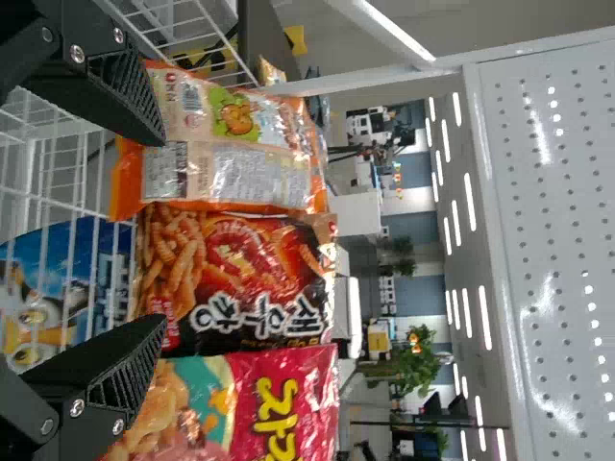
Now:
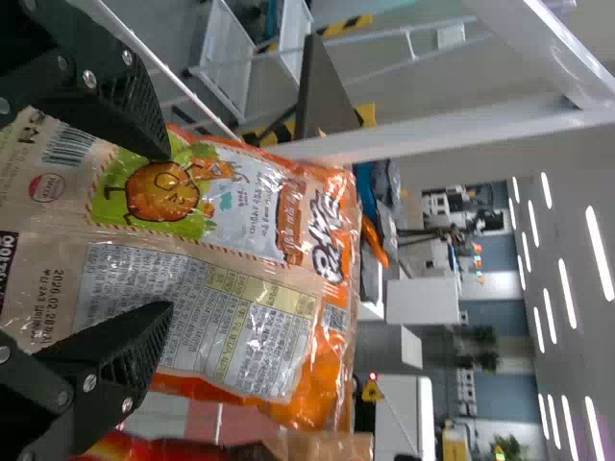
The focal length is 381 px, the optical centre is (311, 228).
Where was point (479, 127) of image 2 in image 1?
[378, 76]
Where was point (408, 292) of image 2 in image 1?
[337, 207]
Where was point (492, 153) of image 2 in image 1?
hidden
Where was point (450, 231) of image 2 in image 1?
[371, 148]
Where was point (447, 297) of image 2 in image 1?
[370, 210]
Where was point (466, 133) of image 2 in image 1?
[373, 79]
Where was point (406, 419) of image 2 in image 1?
[339, 313]
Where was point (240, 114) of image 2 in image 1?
[170, 36]
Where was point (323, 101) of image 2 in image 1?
[259, 28]
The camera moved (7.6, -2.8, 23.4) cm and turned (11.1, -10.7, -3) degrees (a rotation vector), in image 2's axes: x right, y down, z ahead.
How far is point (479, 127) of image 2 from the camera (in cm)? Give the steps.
In image 1: (378, 76)
Lens distortion: small
With the camera's turn undone = (378, 76) rotated by (-11.1, 10.7, 3) degrees = (455, 156)
Disparity in y = 156 - 127 = 29 px
Pixels from centre = 156 - 228 = -72 px
Depth = (focal length * move down - pixels from centre * move ahead) / disparity = (381 * (-2.8) - (-72) * 23.4) / 29 = (-1066.8 - (-1684.8)) / 29 = 618 / 29 = 21.3 cm
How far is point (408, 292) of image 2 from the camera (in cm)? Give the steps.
In image 1: (337, 207)
Lens distortion: small
With the camera's turn undone = (337, 207) rotated by (-11.1, 10.7, 3) degrees = (410, 285)
Disparity in y = 285 - 292 = -7 px, too small to triangulate
Depth ≈ 485.8 cm
